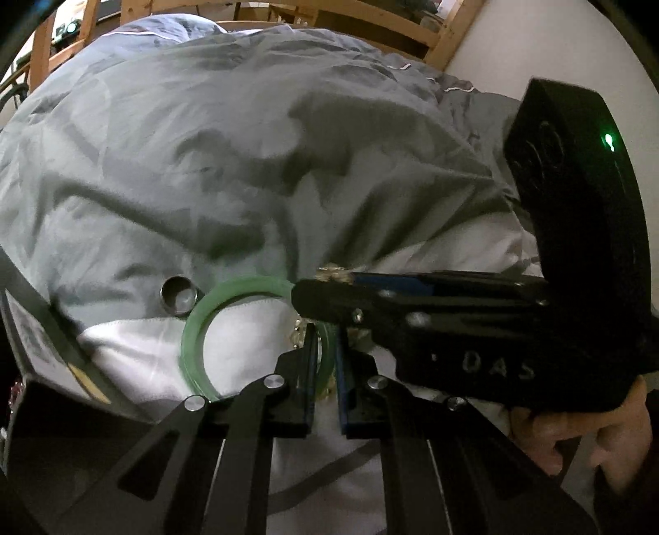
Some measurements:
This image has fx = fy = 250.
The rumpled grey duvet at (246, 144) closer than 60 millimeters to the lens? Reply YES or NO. NO
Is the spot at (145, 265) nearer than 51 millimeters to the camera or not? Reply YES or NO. NO
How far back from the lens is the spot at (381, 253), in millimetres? The depth is 150 millimeters.
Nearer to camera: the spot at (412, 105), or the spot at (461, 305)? The spot at (461, 305), it seems.
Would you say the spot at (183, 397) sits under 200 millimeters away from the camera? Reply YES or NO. YES
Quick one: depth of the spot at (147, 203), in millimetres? Around 104 millimeters.
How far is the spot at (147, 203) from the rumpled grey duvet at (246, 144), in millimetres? I get 66 millimeters.
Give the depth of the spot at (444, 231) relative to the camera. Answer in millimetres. The depth is 153 millimeters.
